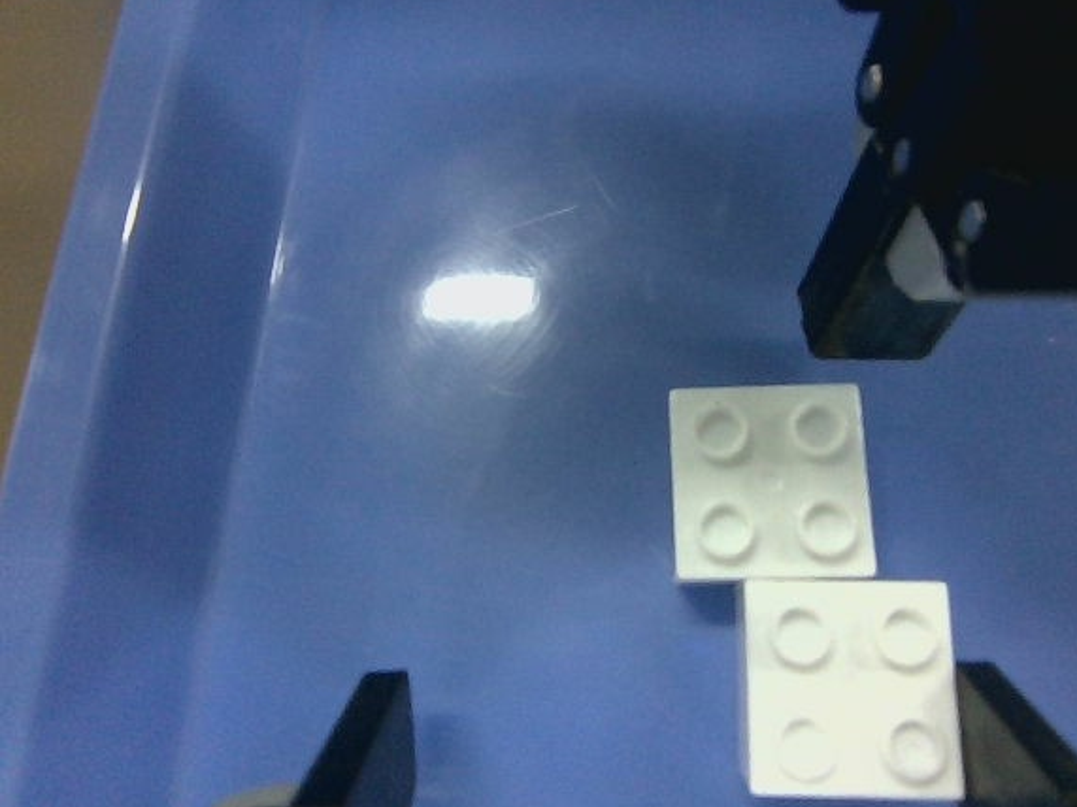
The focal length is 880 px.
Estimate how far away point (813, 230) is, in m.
0.178
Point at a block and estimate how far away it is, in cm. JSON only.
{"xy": [768, 466], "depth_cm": 14.6}
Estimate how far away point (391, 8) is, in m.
0.199
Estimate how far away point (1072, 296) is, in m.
0.079
